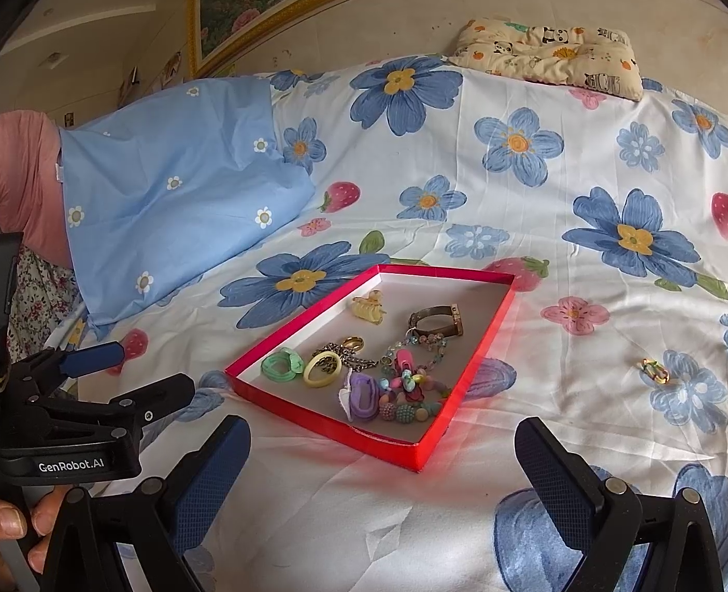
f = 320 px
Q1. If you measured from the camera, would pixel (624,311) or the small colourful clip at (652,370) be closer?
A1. small colourful clip at (652,370)

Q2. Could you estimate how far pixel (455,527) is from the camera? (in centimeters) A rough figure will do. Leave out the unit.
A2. 12

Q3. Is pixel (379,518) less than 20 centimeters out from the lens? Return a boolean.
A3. True

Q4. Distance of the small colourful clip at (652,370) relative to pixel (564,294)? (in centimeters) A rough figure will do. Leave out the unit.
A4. 16

